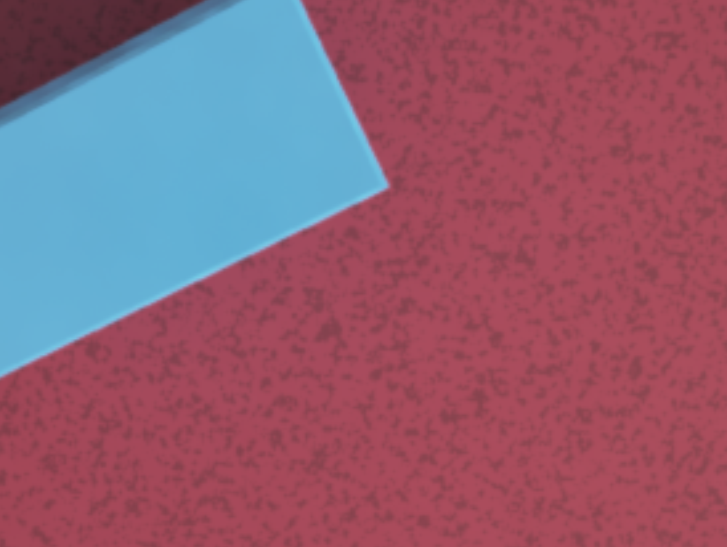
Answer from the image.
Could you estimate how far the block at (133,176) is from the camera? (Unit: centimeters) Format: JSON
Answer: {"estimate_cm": 24.2}
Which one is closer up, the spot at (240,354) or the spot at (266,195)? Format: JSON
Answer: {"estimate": "spot at (266,195)"}
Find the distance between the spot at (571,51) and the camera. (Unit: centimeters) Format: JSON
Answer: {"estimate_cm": 32.7}
